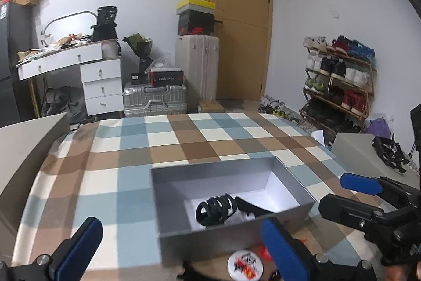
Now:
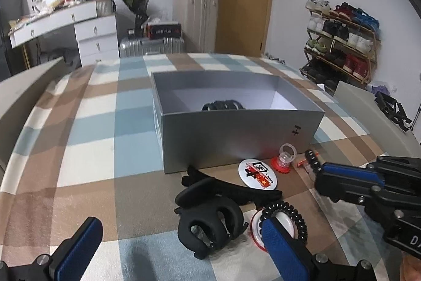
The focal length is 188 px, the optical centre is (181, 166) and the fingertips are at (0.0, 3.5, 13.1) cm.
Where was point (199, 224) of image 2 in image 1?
out of view
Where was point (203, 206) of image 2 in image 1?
out of view
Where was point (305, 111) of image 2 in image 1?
[293, 207]
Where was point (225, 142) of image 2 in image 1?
[217, 243]
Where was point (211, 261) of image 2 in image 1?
out of view
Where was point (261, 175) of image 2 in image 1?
[248, 267]
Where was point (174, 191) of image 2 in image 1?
out of view
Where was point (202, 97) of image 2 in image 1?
[199, 186]
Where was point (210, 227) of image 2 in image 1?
out of view
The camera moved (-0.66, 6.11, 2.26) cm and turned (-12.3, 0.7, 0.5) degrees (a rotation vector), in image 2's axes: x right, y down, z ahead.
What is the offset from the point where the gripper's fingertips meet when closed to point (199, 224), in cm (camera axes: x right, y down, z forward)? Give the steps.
In image 1: out of view, so can't triangulate
Depth ~ 12.0 cm
Right of the camera = (x - centre x) * depth / focal length = (199 - 181) * 12.0 / 188 = 1.1 cm
Down from the camera = (y - centre y) * depth / focal length = (224 - 166) * 12.0 / 188 = 3.7 cm
From the fingertips = (right, down, depth) - fingertips = (1.1, 3.7, 12.0) - (0.0, 3.5, 13.1) = (1.1, 0.2, -1.1) cm
Is that point where the fingertips would close? yes
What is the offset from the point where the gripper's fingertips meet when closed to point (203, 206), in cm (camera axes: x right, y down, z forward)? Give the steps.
In image 1: out of view, so can't triangulate
Depth ~ 12.2 cm
Right of the camera = (x - centre x) * depth / focal length = (203 - 181) * 12.2 / 188 = 1.4 cm
Down from the camera = (y - centre y) * depth / focal length = (206 - 166) * 12.2 / 188 = 2.6 cm
From the fingertips = (right, down, depth) - fingertips = (1.4, 2.6, 12.2) - (0.0, 3.5, 13.1) = (1.4, -0.9, -0.9) cm
Is that point where the fingertips would close? yes
